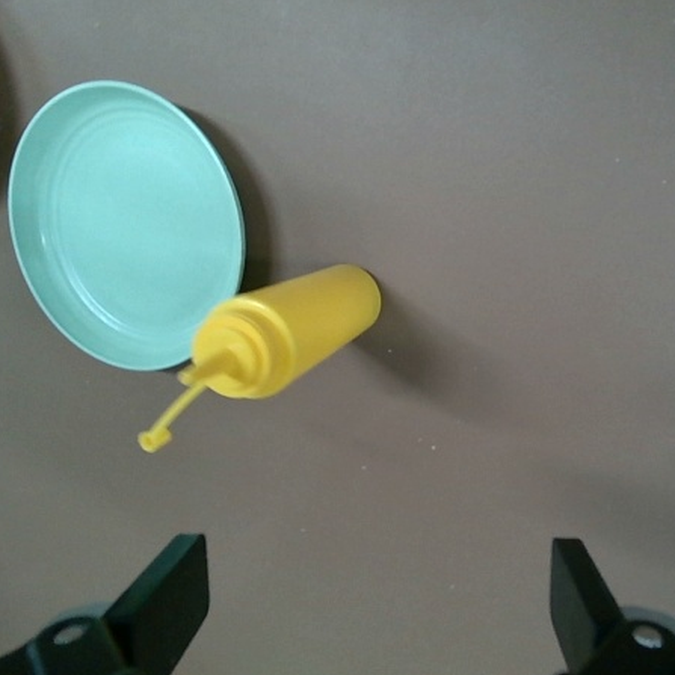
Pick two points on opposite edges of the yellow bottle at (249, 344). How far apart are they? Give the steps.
Actual size ≈ 4.7 cm
Opposite edges: (228, 300), (273, 395)
Size in pixels = √((273 - 228)² + (395 - 300)²) = 105 px
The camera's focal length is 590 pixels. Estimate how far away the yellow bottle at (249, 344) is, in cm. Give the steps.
Depth = focal length · actual size / size in pixels = 590 · 4.7 / 105 = 26.4 cm
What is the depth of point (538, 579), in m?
0.399
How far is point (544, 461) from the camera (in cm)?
37.7
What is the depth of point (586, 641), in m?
0.117
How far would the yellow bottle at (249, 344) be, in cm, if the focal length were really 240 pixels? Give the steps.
Depth = focal length · actual size / size in pixels = 240 · 4.7 / 105 = 10.7 cm
